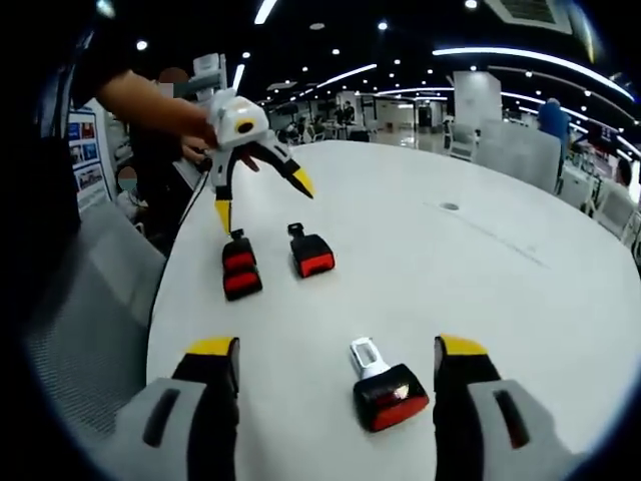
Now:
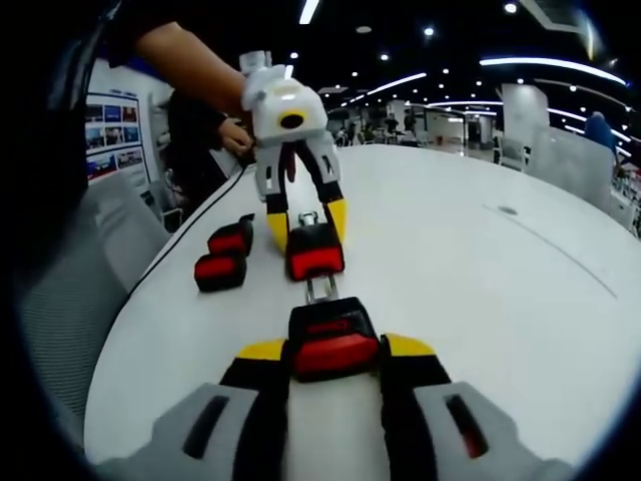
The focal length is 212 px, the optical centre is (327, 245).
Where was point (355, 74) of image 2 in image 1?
[305, 69]
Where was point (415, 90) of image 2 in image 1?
[365, 81]
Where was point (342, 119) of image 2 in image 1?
[290, 114]
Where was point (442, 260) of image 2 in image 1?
[398, 252]
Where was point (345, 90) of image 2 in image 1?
[294, 85]
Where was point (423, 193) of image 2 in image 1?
[379, 196]
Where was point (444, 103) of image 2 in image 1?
[394, 91]
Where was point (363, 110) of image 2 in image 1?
[312, 103]
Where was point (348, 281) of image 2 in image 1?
[337, 275]
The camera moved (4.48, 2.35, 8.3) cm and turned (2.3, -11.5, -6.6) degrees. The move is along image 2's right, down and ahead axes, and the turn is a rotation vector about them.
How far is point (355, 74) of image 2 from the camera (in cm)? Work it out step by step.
In image 1: (305, 69)
Lens distortion: too large to triangulate
Depth by eye ≈ 404.2 cm
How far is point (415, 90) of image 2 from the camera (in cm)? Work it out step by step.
In image 1: (365, 81)
Lens distortion: too large to triangulate
Depth by eye ≈ 440.9 cm
